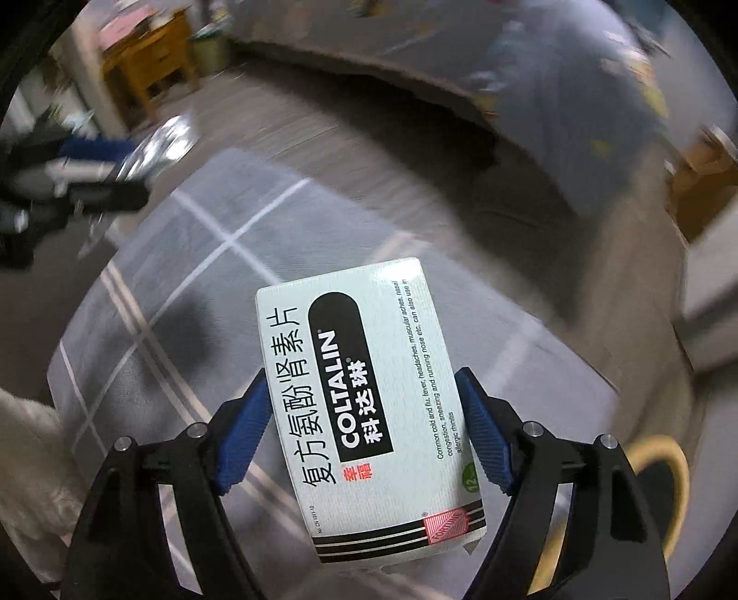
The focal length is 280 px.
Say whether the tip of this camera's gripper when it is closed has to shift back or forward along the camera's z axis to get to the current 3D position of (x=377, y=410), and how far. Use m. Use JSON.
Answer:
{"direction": "back", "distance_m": 0.034}

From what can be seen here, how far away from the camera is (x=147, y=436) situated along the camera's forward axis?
0.17 metres

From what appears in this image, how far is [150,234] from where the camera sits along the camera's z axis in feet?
0.80

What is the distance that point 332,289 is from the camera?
0.11 meters

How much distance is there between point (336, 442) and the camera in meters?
0.09

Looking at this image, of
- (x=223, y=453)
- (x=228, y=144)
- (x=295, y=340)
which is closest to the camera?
(x=223, y=453)

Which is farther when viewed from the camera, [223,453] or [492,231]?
[492,231]

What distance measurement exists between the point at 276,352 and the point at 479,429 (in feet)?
0.26

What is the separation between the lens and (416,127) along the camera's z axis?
0.66 meters

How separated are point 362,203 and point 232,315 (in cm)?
40.7

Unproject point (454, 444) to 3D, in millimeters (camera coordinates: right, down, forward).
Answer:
(33, 52, 91)

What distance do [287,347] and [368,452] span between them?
4.9 centimetres

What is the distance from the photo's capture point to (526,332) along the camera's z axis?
20.1cm

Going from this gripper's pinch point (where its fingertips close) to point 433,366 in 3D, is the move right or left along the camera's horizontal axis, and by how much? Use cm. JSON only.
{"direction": "right", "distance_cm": 2.4}

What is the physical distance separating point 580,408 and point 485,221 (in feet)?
1.47

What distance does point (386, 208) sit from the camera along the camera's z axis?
540 mm

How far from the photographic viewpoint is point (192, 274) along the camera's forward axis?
225 millimetres

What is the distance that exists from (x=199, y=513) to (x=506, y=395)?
20.0 cm

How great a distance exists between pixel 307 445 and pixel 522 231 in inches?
23.58

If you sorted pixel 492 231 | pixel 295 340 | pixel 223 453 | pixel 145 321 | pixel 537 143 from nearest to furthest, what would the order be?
pixel 223 453 < pixel 295 340 < pixel 145 321 < pixel 537 143 < pixel 492 231

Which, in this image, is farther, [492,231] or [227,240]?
[492,231]

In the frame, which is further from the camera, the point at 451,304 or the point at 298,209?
the point at 298,209

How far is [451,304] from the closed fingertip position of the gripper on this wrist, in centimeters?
11.1

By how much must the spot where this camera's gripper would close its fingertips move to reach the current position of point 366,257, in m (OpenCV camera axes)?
(0.000, -0.073, 0.100)

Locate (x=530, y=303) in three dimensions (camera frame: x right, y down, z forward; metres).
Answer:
(0.305, 0.002, 0.463)

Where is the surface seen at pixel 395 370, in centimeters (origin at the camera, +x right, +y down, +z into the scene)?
(1.1, 2.4, 10.0)

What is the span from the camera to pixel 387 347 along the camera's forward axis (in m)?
0.10
